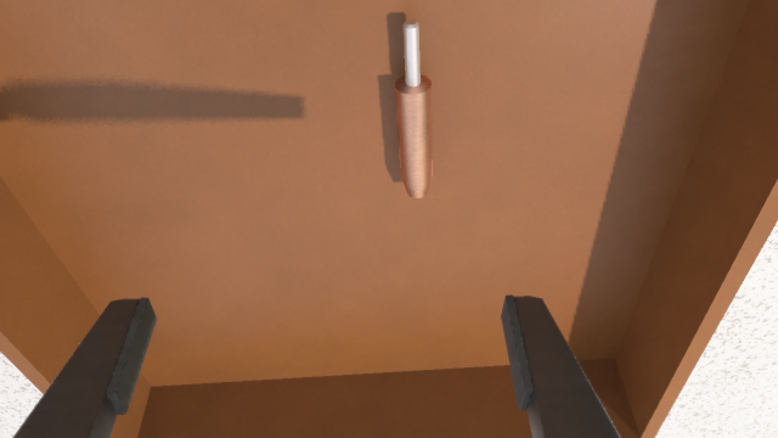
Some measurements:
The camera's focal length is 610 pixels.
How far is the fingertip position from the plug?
2.5 in.
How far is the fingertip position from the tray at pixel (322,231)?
3.5 in.
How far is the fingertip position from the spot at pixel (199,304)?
5.3 in.
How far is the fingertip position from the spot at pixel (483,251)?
4.3 in.
